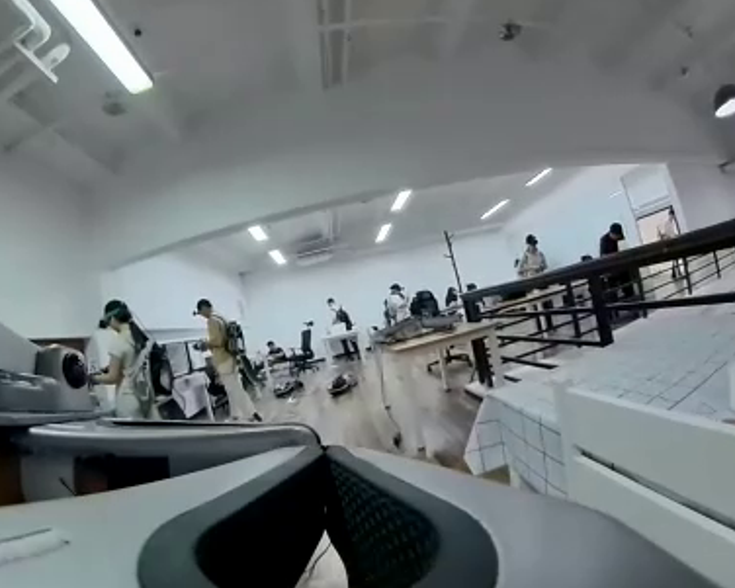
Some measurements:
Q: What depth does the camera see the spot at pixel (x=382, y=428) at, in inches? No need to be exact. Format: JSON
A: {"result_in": 94}
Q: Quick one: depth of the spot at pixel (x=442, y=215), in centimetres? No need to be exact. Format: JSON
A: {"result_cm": 477}
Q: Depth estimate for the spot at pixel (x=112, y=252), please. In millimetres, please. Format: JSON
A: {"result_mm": 2305}
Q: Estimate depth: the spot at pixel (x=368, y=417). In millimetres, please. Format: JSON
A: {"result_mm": 2725}
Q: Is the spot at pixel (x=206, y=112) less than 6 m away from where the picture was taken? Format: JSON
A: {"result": true}
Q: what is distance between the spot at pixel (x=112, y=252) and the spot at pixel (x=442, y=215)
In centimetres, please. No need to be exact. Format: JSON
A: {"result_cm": 460}
